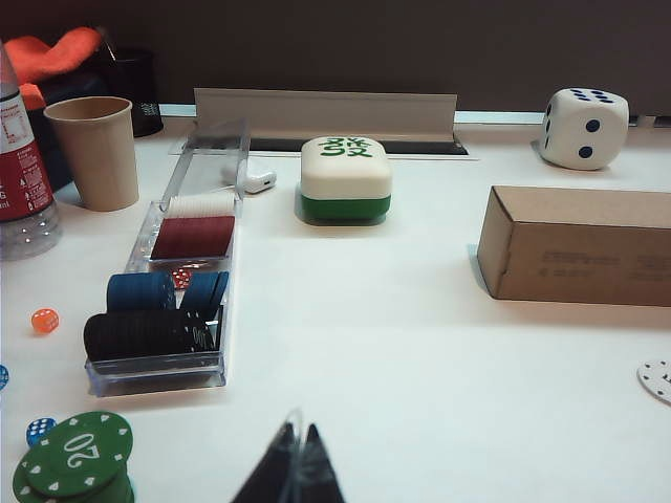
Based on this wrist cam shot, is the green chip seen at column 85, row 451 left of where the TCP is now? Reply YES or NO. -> YES.
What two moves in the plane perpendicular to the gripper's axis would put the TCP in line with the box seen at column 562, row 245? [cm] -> 16.5cm right and 8.4cm down.
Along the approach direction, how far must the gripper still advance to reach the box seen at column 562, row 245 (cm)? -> 24.3cm.
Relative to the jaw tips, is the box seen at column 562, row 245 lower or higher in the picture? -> Higher.
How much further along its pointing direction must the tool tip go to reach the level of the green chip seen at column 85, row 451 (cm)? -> 6.1cm.
